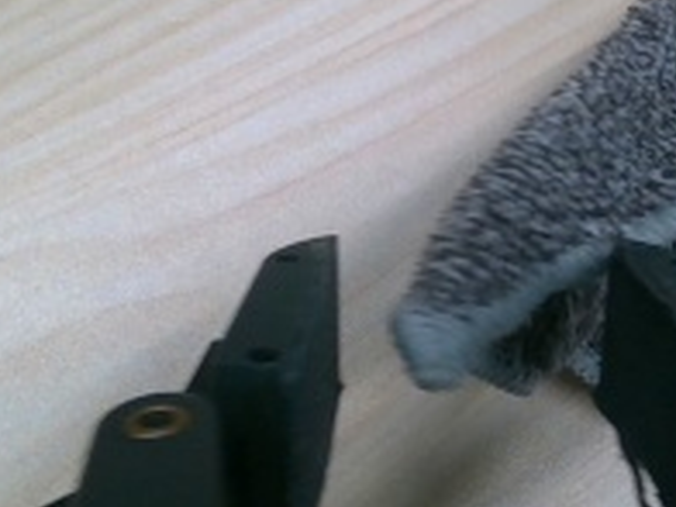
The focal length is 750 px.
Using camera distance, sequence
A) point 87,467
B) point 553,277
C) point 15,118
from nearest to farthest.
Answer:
point 87,467 → point 553,277 → point 15,118

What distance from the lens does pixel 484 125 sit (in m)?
0.156

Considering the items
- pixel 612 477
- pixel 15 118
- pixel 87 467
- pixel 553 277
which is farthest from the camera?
pixel 15 118

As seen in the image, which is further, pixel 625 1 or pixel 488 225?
pixel 625 1

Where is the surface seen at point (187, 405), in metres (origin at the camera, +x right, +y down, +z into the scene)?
(-0.014, 0.015, 0.074)

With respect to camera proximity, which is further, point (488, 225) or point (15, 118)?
point (15, 118)

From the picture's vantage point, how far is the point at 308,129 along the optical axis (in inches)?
6.06

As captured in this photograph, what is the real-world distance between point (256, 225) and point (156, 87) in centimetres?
3.7

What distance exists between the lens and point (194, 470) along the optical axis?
0.066 meters

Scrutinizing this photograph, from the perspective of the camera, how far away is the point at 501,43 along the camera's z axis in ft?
0.541

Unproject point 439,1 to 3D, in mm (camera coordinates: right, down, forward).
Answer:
(23, -57, 169)

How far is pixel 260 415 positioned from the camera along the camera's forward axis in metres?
0.077

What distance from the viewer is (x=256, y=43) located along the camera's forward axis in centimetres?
16.2

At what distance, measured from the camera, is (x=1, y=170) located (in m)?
0.148

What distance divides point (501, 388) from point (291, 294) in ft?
0.183

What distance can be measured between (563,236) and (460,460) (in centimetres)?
5.3

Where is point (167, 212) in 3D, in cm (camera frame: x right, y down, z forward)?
(-3.2, -0.8, 14.5)

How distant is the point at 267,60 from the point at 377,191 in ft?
0.125

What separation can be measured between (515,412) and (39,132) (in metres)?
0.105

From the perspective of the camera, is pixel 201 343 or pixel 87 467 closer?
pixel 87 467

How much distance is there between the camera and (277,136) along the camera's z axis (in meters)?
0.153

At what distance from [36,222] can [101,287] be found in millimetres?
18

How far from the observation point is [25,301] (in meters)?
0.138
